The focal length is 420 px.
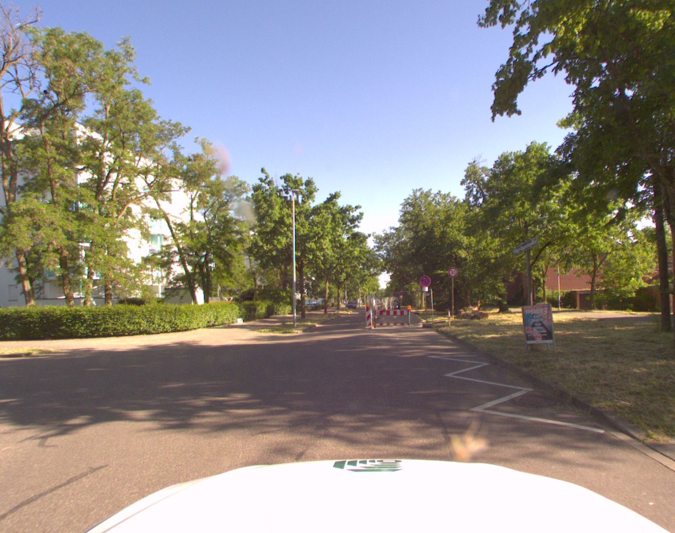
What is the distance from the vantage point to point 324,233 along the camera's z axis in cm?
3066

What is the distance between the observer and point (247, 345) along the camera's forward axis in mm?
16805

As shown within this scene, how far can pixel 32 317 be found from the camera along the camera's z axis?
21.5 meters

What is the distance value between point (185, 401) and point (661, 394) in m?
7.13

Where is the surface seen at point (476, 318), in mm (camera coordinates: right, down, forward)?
(8694, 3210, 25308)

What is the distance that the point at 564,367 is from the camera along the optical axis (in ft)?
24.8

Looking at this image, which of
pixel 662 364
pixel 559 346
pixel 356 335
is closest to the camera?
pixel 662 364

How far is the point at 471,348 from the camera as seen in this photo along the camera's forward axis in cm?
1252

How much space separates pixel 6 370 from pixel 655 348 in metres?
16.4

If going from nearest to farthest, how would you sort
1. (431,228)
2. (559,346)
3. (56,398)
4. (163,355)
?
1. (56,398)
2. (559,346)
3. (163,355)
4. (431,228)

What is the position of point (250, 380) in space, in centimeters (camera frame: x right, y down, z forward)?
(-177, 234, 858)

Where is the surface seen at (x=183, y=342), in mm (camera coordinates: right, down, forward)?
(-6896, 3424, 19132)

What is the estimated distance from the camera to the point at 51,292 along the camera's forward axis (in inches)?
1488

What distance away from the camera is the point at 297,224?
3177cm

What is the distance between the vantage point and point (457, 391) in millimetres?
6788

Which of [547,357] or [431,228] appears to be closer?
[547,357]

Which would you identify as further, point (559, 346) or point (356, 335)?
point (356, 335)

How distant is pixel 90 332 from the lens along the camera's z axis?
21745mm

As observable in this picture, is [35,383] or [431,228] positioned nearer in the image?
[35,383]

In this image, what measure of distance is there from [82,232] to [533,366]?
2536cm

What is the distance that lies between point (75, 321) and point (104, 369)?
12.1 metres

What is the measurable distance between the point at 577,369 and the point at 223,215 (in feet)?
105

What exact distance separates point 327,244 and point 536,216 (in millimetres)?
14625
